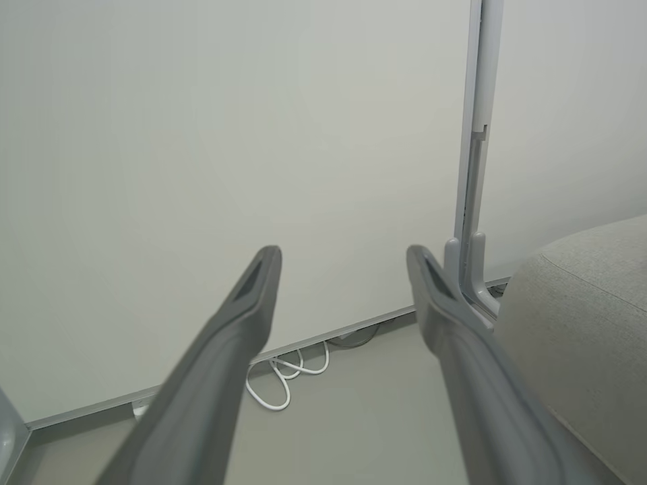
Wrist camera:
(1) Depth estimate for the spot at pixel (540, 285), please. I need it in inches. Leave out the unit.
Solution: 19.0
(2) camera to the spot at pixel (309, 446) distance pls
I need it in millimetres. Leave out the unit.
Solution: 623
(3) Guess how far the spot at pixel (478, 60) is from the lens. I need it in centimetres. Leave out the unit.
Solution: 63.4
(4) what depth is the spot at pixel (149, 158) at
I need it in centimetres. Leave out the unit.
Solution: 53.7
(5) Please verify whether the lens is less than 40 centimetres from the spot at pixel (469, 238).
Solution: no
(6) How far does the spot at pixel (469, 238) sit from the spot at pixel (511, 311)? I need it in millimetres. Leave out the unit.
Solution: 300
